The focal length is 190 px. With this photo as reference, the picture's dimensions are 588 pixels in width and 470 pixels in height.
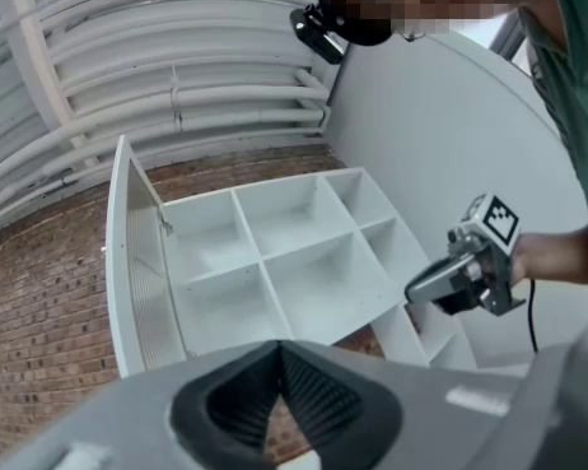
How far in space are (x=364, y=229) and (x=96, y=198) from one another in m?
1.59

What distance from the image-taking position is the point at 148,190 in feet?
1.59

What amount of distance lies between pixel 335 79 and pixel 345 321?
1.69 m

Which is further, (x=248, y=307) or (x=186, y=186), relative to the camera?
(x=186, y=186)

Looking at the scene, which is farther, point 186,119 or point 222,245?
point 186,119

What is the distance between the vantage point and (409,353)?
631 millimetres

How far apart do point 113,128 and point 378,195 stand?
5.679ft

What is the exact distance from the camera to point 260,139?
4.394ft

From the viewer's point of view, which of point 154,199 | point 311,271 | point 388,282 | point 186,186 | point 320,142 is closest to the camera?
point 154,199

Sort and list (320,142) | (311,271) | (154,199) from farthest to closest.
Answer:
(320,142) → (311,271) → (154,199)

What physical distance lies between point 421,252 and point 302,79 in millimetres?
1451

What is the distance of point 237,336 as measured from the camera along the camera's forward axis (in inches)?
26.20

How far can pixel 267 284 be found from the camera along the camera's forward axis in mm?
573

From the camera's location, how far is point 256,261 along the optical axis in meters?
0.60

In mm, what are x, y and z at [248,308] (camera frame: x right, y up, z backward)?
(-179, -300, -726)

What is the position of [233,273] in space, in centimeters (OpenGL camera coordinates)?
(-19.6, -12.5, -59.6)

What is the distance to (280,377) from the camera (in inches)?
3.90

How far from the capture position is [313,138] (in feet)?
5.24

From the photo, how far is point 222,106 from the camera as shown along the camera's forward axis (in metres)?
1.15

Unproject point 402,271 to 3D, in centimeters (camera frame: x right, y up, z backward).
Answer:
(56.2, -18.2, -92.9)

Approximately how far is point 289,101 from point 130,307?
170.8 cm

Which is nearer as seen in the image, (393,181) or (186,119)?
(186,119)

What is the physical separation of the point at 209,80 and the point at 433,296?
163.7 centimetres
